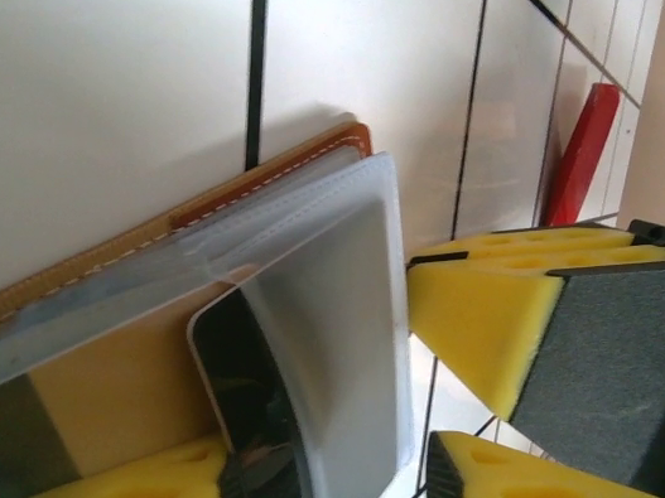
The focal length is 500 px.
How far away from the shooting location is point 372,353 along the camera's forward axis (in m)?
0.112

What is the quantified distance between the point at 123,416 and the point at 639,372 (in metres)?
0.104

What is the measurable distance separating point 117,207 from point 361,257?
1.90 inches

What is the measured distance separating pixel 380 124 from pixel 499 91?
0.267 ft

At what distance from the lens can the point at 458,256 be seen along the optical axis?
135mm

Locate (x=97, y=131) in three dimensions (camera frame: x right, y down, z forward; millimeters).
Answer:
(-34, -17, 73)

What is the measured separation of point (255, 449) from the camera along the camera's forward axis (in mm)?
87

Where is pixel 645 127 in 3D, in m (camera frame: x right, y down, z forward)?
(0.315, -0.122, 0.502)

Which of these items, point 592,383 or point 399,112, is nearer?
point 592,383

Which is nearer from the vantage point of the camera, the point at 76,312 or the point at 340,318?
the point at 76,312

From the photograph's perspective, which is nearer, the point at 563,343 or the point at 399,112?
the point at 563,343

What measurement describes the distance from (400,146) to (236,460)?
94 mm

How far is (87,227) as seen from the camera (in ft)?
0.242

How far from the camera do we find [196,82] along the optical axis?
0.277 feet

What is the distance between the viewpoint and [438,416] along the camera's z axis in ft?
0.666

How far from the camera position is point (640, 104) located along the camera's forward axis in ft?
1.602

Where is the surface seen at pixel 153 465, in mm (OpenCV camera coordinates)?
(-27, 33, 74)

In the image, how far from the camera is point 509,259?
127 mm

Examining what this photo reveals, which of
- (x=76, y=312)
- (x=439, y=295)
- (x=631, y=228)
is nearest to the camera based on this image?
(x=76, y=312)

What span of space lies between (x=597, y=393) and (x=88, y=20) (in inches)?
4.65

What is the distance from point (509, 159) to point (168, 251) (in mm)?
169

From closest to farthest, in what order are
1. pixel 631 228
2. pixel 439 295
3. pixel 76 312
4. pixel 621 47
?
1. pixel 76 312
2. pixel 439 295
3. pixel 631 228
4. pixel 621 47

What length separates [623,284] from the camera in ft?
0.337
